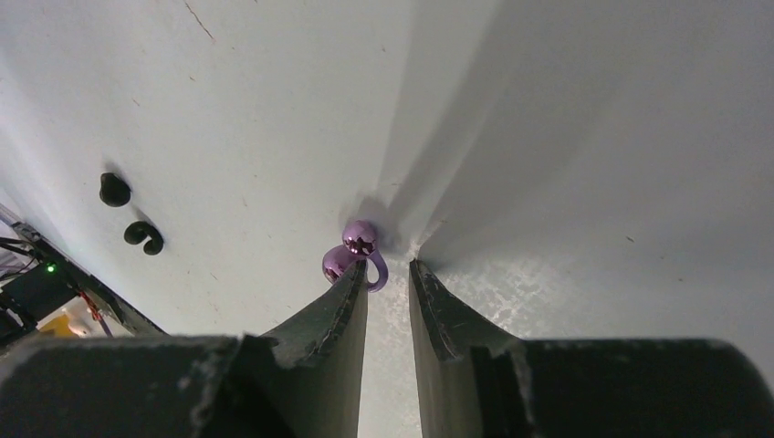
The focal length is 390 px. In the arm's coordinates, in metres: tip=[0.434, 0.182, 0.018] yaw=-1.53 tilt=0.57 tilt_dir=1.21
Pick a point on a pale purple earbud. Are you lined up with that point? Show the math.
Pale purple earbud: pixel (359, 248)
Going straight down, the gripper lands at: (395, 257)
Gap right in the image ~ -0.012 m
Gap up in the image ~ 0.004 m
Image right, in the arm's axes = (cos(yaw), sin(yaw)) = (cos(-1.53), sin(-1.53)) = (0.041, -0.999)
Image up, in the arm's axes = (-sin(yaw), cos(yaw)) = (0.999, 0.041)
Move = gap right * image right + gap up * image up = -0.012 * (0.041, -0.999) + 0.004 * (0.999, 0.041) = (0.004, 0.012) m
Target = tip + move = (0.434, 0.182) + (0.004, 0.012) = (0.438, 0.194) m
Distance to move = sqrt(0.004**2 + 0.012**2) = 0.013 m
Lined up (within 0.02 m)? 0.013 < 0.02, so yes
